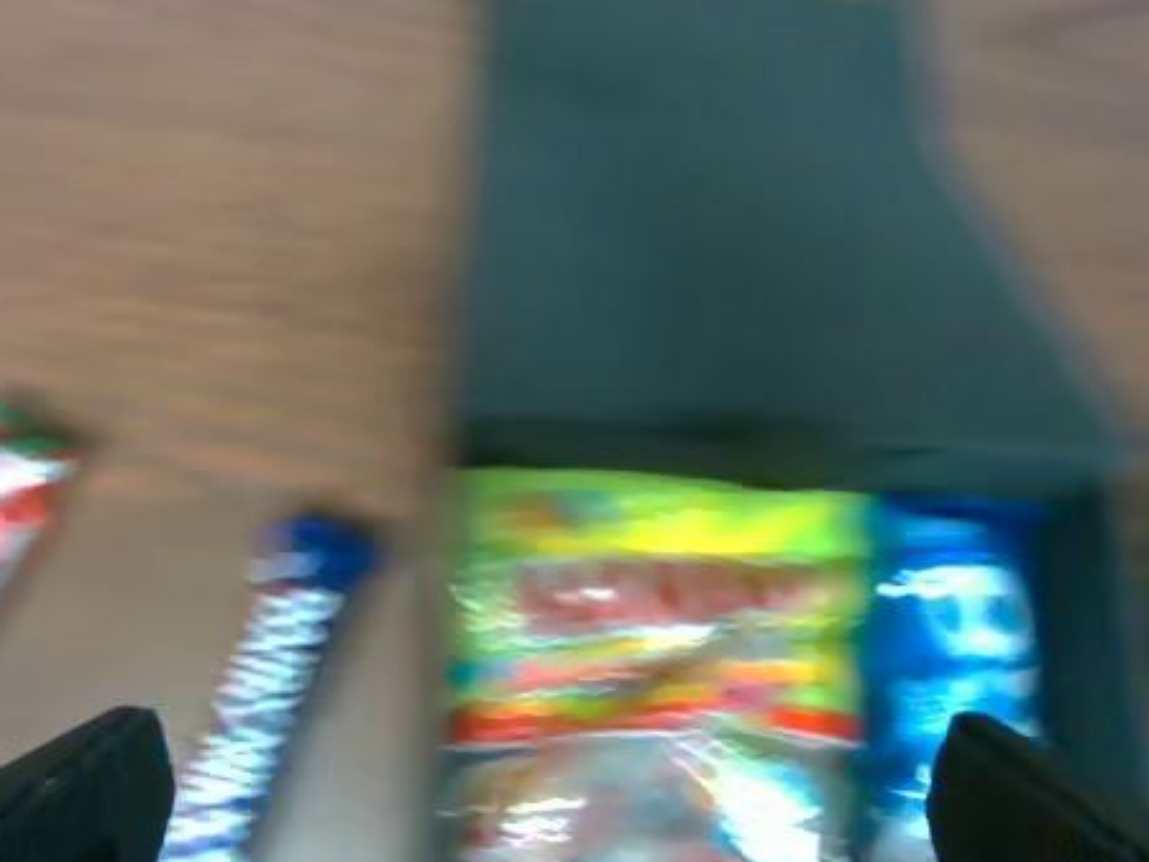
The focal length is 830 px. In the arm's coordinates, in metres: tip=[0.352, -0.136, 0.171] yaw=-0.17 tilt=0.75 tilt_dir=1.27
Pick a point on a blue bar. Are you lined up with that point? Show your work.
Blue bar: at (252, 704)
Spot straight below the gripper: (470, 721)
Offset right in the picture ≈ -0.062 m
Offset up in the picture ≈ 0.003 m
Picture right, in the arm's axes = (cos(yaw), sin(yaw)) = (cos(-0.17), sin(-0.17)) = (0.986, -0.169)
Picture up, in the arm's axes = (-sin(yaw), cos(yaw)) = (0.169, 0.986)
Move = offset right · picture right + offset up · picture up = -0.062 · (0.986, -0.169) + 0.003 · (0.169, 0.986) = (-0.061, 0.013) m
Target = tip + move = (0.352, -0.136) + (-0.061, 0.013) = (0.291, -0.123) m
Length of the move = √((-0.061)² + 0.013²) = 0.062 m
Lined up (within 0.02 m)? 0.062 ≥ 0.02, so no
